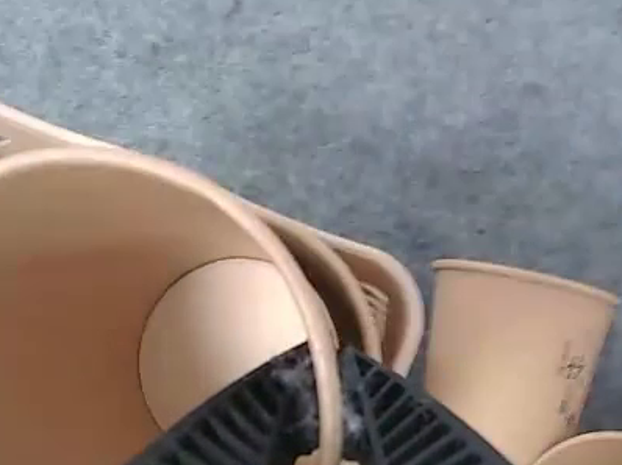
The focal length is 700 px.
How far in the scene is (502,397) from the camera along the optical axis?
24.2 centimetres

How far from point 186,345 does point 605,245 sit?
0.670 ft

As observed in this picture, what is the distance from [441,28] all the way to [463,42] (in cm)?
1.4

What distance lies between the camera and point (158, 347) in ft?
0.65

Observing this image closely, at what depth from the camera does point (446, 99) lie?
34.2 cm

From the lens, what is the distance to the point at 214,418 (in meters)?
0.11

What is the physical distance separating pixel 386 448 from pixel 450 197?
0.23 meters

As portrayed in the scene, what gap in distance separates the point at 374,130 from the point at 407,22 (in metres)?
0.06

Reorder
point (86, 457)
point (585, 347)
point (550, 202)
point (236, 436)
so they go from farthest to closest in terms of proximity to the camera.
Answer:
point (550, 202), point (585, 347), point (86, 457), point (236, 436)

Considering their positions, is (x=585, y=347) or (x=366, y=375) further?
(x=585, y=347)

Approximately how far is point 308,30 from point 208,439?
0.950 ft

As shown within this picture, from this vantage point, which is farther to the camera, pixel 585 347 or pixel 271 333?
pixel 585 347

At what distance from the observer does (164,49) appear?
1.207 ft

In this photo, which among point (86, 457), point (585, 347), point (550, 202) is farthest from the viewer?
point (550, 202)

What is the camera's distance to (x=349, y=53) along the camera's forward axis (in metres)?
0.36

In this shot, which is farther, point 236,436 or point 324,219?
point 324,219

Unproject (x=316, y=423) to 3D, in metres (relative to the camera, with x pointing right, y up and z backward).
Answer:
(0.001, -0.032, -0.118)

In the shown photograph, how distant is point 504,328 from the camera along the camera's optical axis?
0.24 metres

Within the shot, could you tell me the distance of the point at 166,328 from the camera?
0.20m

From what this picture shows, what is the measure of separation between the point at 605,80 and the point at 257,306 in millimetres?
234

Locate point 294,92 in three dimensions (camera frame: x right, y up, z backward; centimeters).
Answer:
(-0.8, 6.9, -35.2)

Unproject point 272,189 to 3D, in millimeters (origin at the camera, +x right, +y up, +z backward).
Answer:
(-18, 20, -337)

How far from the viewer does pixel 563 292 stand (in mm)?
240
